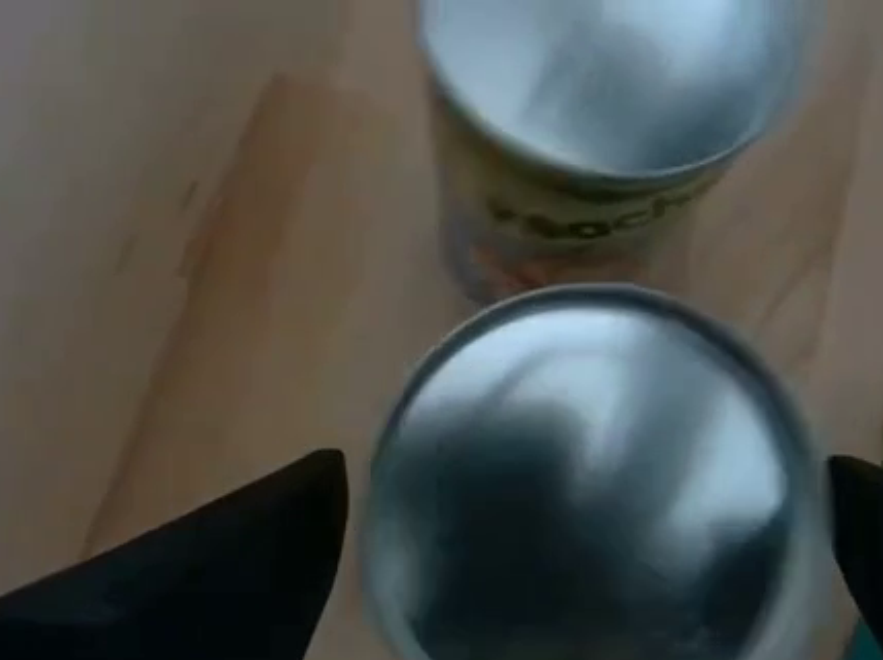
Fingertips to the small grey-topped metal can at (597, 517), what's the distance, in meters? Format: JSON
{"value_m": 0.016}
